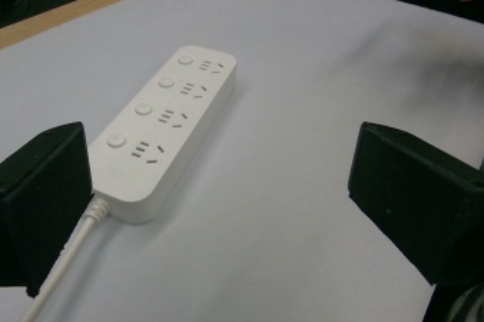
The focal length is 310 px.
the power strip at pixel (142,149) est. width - 7.4 centimeters.
